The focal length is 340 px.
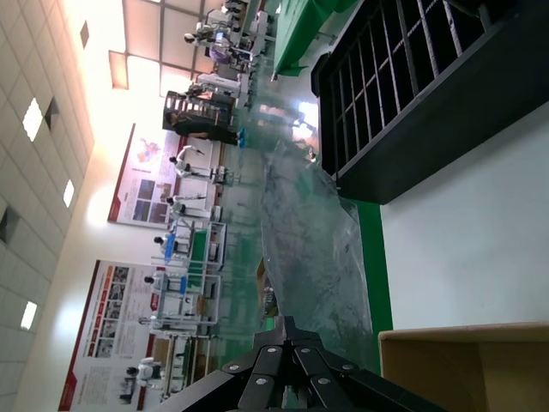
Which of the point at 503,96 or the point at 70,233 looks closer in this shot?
the point at 503,96

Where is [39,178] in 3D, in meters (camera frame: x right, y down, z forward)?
(-3.899, -0.426, 5.591)

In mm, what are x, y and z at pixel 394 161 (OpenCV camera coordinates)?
(199, -70, 550)

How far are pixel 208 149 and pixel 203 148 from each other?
5.28 inches

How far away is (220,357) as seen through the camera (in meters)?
5.609

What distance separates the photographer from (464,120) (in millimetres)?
452

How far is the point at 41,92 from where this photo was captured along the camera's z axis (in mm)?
5235

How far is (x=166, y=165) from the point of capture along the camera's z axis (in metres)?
8.195

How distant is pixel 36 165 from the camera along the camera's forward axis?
5.429m

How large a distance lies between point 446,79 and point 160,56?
853.7cm

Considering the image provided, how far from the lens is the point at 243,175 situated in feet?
20.243

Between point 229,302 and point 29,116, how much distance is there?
4228 millimetres

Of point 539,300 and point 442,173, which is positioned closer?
point 539,300

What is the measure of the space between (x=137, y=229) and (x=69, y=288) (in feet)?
5.801

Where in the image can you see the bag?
[313, 250]

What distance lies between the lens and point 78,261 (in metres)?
7.032

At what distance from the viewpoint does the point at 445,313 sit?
20.10 inches

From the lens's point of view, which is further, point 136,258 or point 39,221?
point 136,258
